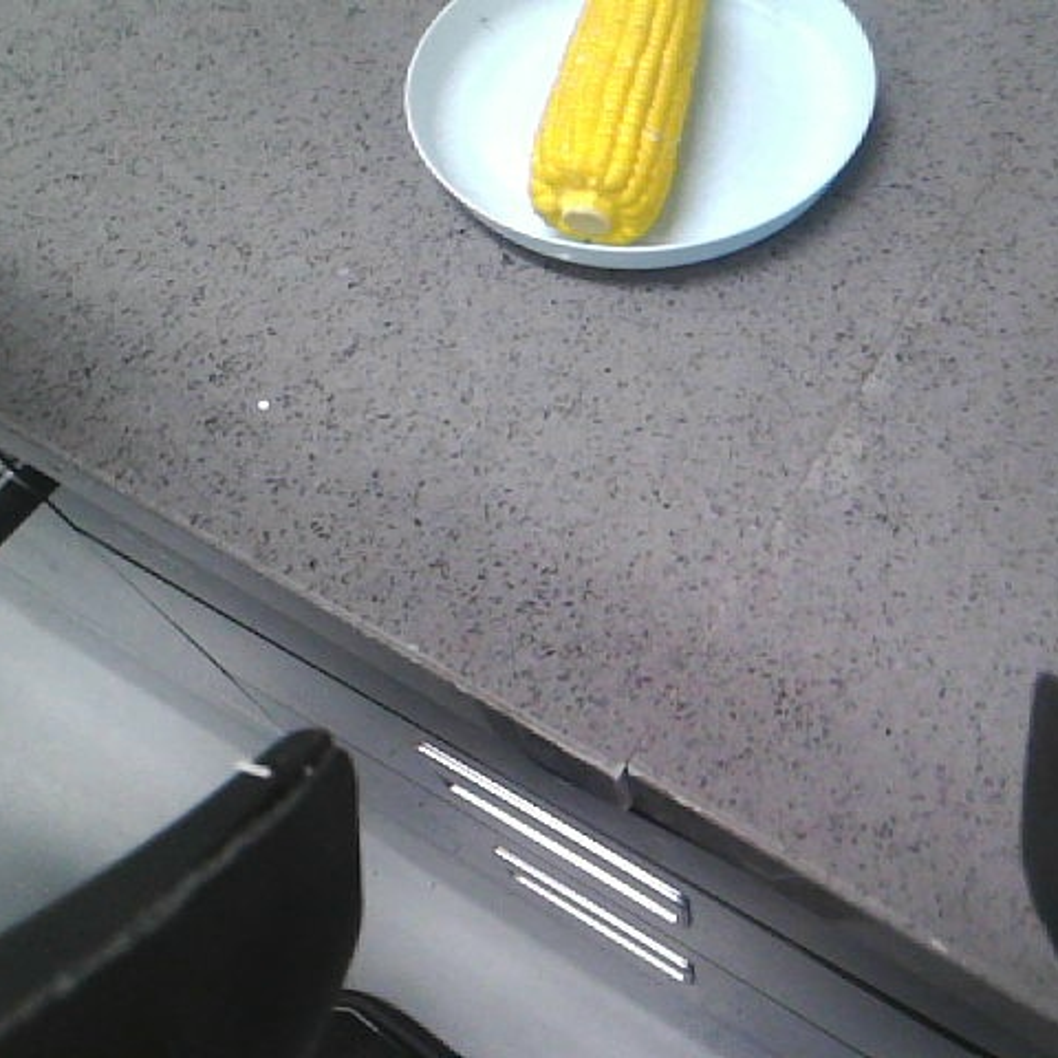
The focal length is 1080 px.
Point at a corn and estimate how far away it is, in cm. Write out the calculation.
Pixel: (618, 109)
Endpoints: (548, 99), (682, 128)
Size in pixels = √((682 − 548)² + (128 − 99)²) = 137 px
Physical size ≈ 4.9 cm
Depth = focal length × physical size ÷ size in pixels = 1080 × 4.9 ÷ 137 = 38.6 cm
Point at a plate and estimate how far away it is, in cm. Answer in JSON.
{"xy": [783, 89], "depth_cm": 44.7}
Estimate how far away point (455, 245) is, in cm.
41.3
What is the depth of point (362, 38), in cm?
47.4
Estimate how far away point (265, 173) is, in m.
0.434
